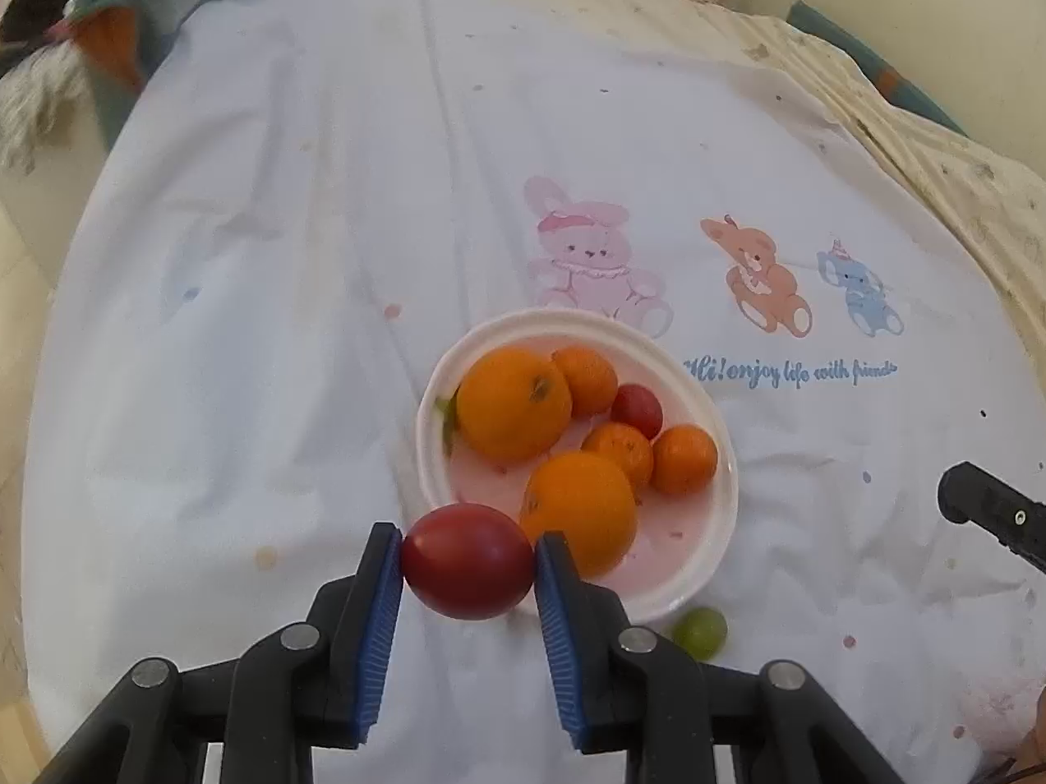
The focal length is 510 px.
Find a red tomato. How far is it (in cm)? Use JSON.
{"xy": [465, 557], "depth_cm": 10.8}
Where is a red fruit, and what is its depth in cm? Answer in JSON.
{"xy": [634, 405], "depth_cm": 29.9}
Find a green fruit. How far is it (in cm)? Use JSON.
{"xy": [702, 632], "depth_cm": 23.5}
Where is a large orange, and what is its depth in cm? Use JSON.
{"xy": [579, 495], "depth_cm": 22.7}
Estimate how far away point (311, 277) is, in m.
0.31
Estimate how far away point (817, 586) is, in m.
0.27
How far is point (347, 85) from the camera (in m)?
0.41
